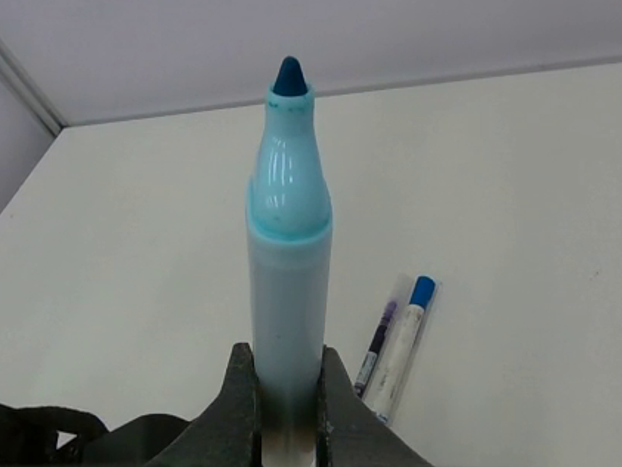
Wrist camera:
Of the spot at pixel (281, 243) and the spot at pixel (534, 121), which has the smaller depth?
The spot at pixel (281, 243).
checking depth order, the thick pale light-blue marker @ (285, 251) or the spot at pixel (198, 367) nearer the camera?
The thick pale light-blue marker @ (285, 251).
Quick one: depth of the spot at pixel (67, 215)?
803 millimetres.
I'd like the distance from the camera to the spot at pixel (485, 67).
711 millimetres.
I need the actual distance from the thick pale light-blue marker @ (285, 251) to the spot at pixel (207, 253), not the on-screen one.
569 millimetres.
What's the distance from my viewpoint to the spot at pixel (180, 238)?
681 millimetres.
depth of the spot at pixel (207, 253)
647 millimetres.
